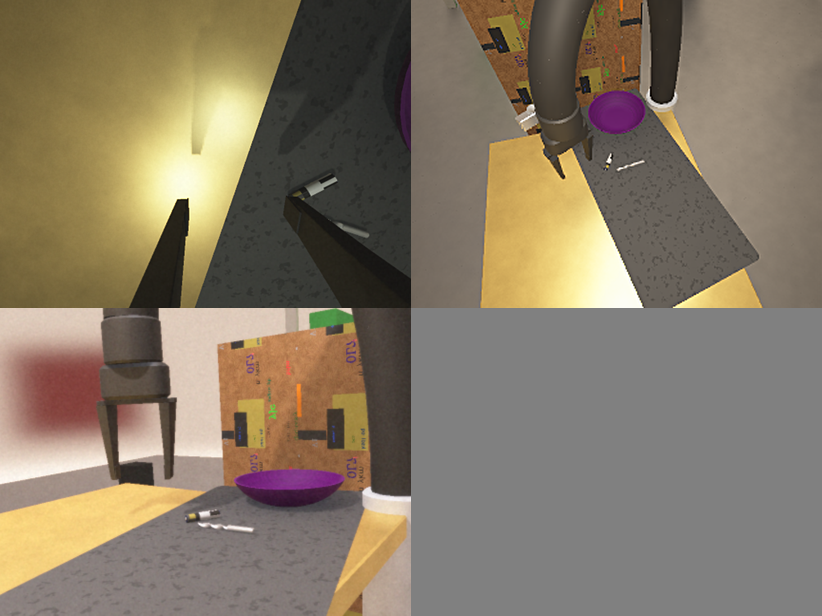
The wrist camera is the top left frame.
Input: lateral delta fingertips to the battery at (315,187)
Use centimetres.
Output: I'd say 8.1 centimetres right.
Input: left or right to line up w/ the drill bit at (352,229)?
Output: Right.
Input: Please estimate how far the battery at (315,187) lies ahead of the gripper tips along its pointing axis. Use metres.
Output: 0.043 metres along the approach axis.
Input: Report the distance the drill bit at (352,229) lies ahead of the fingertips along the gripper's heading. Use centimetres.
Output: Still 4.4 centimetres.
